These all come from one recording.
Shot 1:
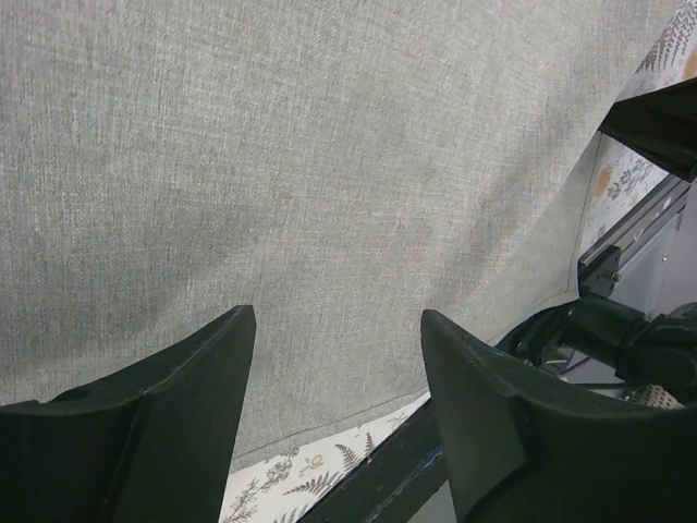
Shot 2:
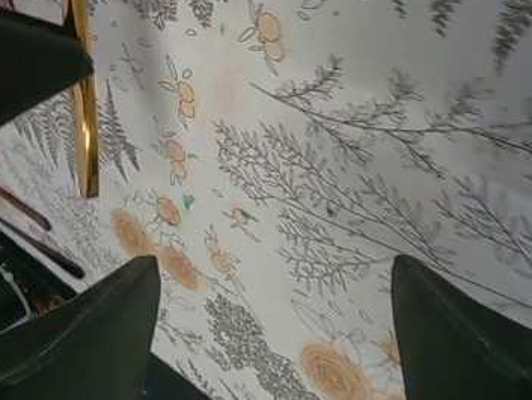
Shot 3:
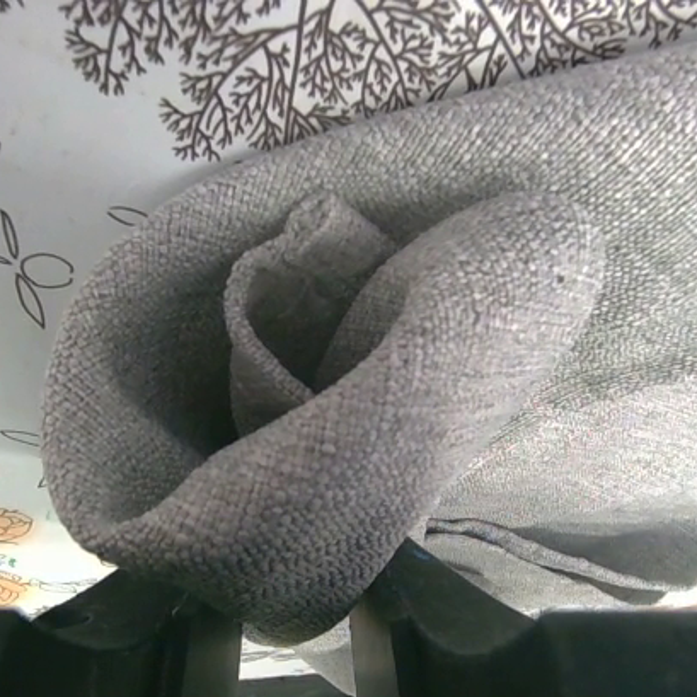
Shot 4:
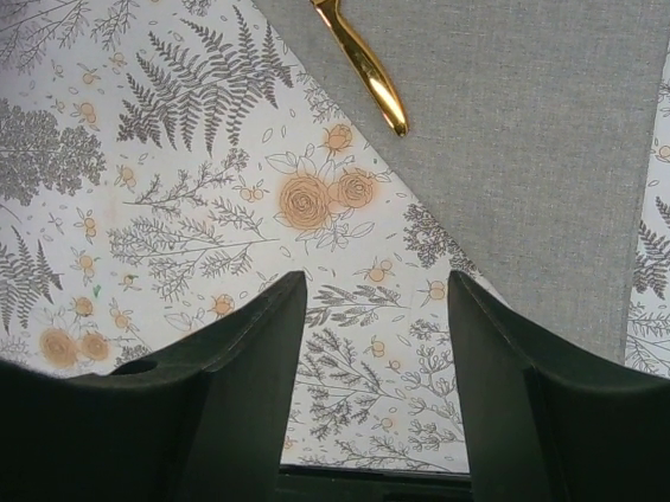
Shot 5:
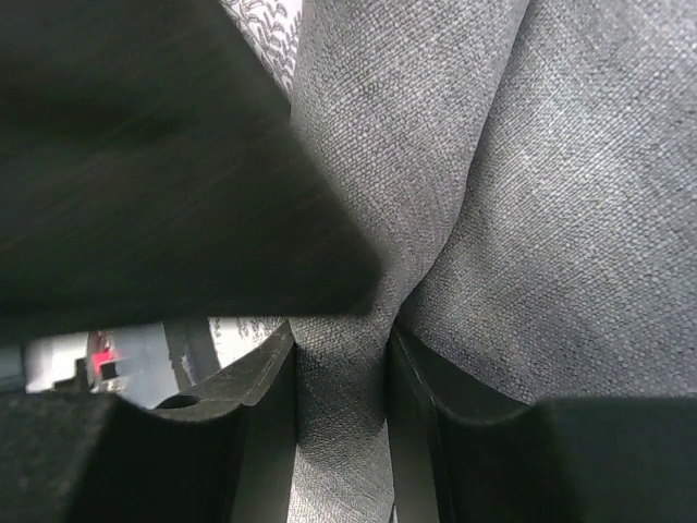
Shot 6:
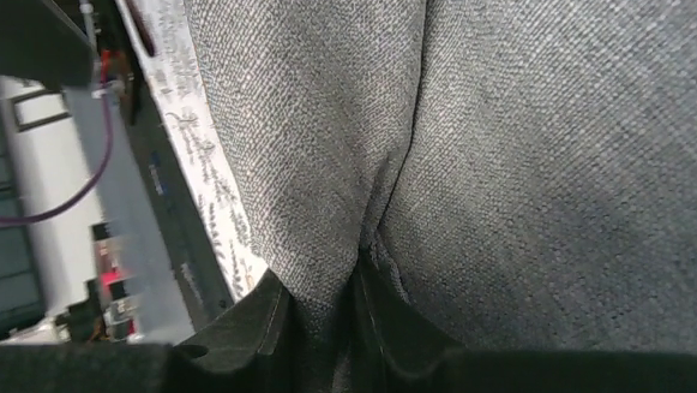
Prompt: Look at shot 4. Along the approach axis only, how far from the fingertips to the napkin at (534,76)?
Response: 18.9 centimetres.

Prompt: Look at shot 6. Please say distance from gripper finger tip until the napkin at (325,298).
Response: 4.3 centimetres.

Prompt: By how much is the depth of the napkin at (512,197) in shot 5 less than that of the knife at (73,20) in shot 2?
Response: 10.1 centimetres.

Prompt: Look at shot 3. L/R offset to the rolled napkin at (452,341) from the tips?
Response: 1.9 centimetres right.

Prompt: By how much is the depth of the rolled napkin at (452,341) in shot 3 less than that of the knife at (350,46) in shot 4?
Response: 23.8 centimetres.

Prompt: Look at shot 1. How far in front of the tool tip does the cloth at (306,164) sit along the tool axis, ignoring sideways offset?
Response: 7.8 centimetres.

